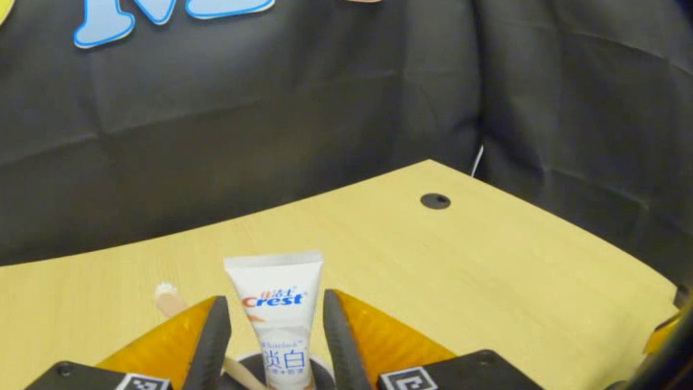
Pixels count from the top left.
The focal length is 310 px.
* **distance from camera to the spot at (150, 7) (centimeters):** 39
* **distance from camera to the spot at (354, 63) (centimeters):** 69
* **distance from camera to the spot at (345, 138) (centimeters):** 75
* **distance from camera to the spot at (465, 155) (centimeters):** 99
